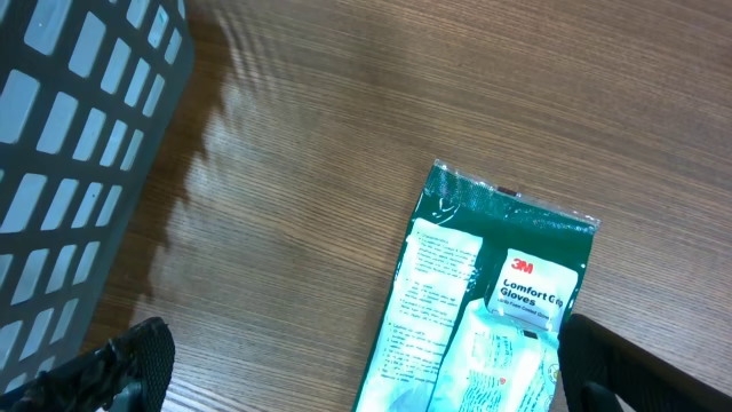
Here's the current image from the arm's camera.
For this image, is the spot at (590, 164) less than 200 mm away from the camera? nope
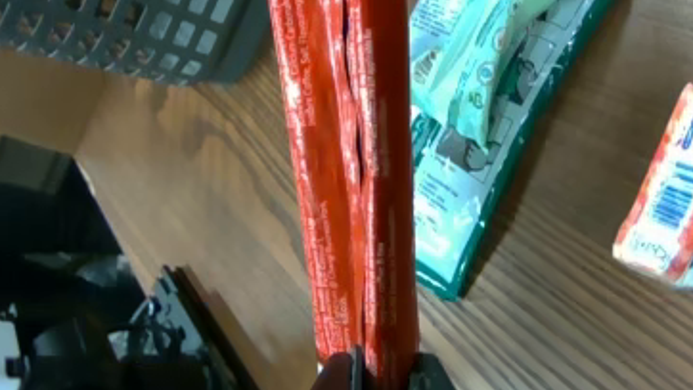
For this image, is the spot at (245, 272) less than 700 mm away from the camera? yep
